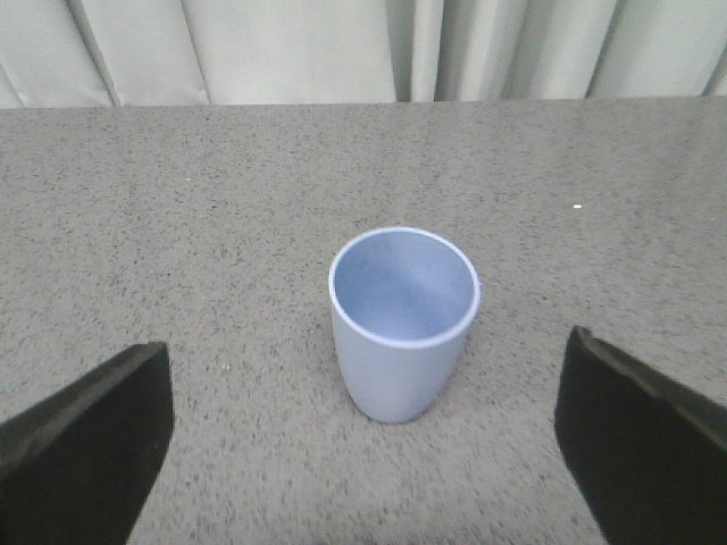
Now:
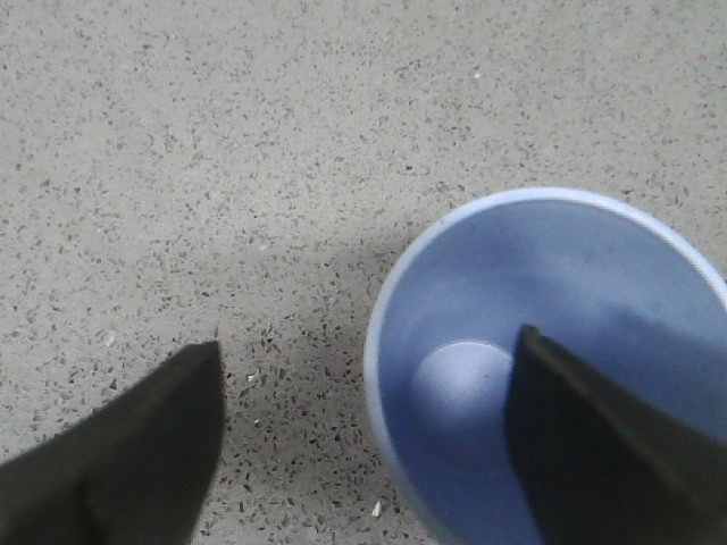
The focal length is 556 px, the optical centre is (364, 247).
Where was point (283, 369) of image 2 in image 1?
[282, 365]
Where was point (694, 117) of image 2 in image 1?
[518, 249]
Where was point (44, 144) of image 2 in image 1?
[149, 252]
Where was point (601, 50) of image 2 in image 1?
[467, 216]
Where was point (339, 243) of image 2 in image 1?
[317, 303]
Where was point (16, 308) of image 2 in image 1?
[126, 332]
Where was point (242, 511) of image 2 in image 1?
[254, 436]
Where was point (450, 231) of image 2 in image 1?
[365, 242]
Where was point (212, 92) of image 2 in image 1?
[249, 229]
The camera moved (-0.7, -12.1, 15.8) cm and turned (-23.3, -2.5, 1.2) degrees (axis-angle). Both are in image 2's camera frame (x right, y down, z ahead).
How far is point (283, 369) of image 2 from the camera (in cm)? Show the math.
Same point in image 1: (282, 365)
Lens distortion: small
Without the rotation = (282, 365) rotated by (23.3, 2.5, -1.2) degrees = (307, 137)
Shift in y = 137 - 369 = -232 px
Pixels from centre = 137 - 247 = -110 px
Depth = (focal length * move down - pixels from centre * move ahead) / shift = (556 * (-12.1) - (-110) * 15.8) / (-232) = (-6727.6 - (-1738)) / (-232) = -4989.6 / (-232) = 21.5 cm
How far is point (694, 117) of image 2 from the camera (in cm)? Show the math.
Same point in image 1: (518, 249)
Lens distortion: small
Without the rotation = (518, 249) rotated by (23.3, 2.5, -1.2) degrees = (557, 4)
Shift in x = 557 - 694 = -137 px
Pixels from centre = 557 - 364 = 193 px
Depth = (focal length * move right - pixels from centre * move ahead) / shift = (556 * (-0.7) - 193 * 15.8) / (-137) = (-389.2 - 3049.4) / (-137) = -3438.6 / (-137) = 25.1 cm
